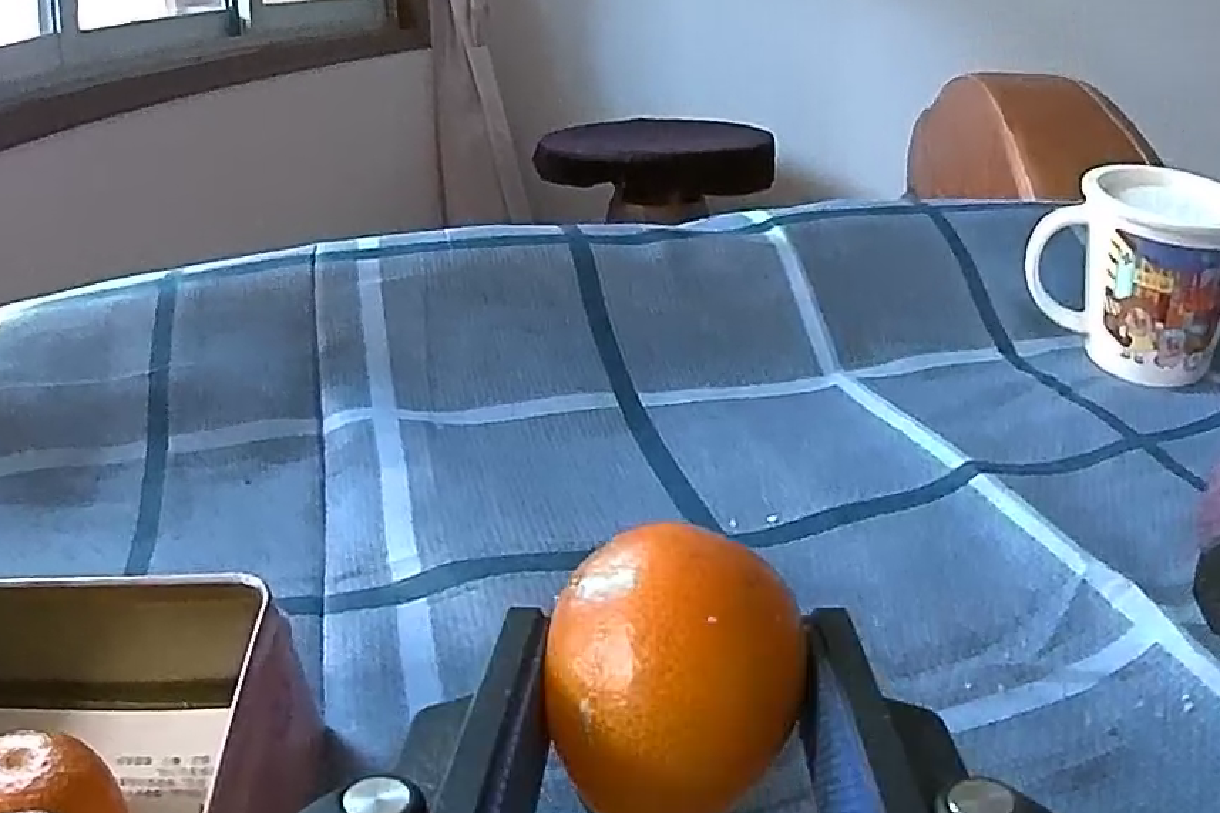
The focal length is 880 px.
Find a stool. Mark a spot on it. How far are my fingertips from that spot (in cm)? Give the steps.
Where the fingertips would meet: at (665, 635), depth ≈ 13.1 cm
Stool: at (662, 167), depth ≈ 205.7 cm
Ahead = object depth - fingertip depth = 205.7 - 13.1 = 192.6 cm
Right of the fingertips ≈ -1.1 cm
Down from the fingertips ≈ -61.1 cm
Straight-line distance = sqrt(ahead^2 + right^2 + down^2) = sqrt(192.6^2 + (-1.1)^2 + (-61.1)^2) = 202.1 cm
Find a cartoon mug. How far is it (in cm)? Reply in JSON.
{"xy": [1160, 231], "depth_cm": 36.2}
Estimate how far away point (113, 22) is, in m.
1.26
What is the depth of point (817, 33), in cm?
232.0
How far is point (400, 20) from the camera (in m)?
2.15
